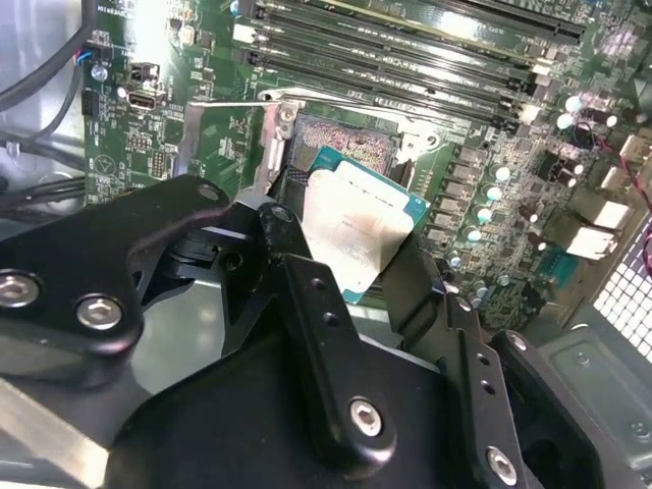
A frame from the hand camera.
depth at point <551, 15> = 0.201 m.
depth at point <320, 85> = 0.214 m.
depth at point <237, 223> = 0.113 m.
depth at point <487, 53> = 0.208 m.
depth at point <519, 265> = 0.270 m.
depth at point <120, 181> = 0.239 m.
